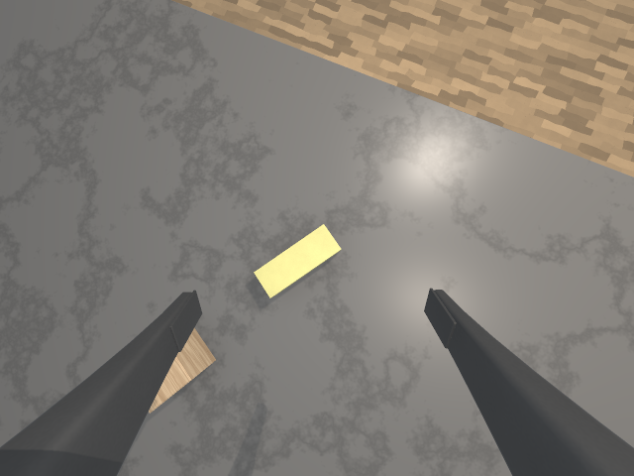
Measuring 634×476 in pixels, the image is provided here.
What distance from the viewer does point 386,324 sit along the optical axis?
30.2 centimetres

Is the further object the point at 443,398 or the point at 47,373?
the point at 47,373

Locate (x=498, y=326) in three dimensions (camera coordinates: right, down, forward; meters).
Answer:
(0.219, 0.107, 0.293)

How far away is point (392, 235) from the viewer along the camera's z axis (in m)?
0.313

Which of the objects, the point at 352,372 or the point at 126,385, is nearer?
the point at 126,385

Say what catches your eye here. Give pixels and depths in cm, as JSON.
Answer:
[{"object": "block", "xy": [297, 261], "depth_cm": 28.8}]

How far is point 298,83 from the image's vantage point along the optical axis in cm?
34.4

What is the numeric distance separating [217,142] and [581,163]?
0.476 meters

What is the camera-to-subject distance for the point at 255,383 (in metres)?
0.305

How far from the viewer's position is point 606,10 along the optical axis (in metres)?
1.218

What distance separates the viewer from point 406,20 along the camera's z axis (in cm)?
128.8

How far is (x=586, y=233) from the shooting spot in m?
0.297

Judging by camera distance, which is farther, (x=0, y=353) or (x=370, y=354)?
(x=0, y=353)

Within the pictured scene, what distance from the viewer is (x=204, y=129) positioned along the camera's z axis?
34.7cm

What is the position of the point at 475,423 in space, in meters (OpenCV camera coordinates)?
(0.184, 0.217, 0.283)

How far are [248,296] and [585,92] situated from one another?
182.2 centimetres

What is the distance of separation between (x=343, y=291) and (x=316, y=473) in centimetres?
21.7

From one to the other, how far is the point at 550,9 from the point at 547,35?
14.5cm
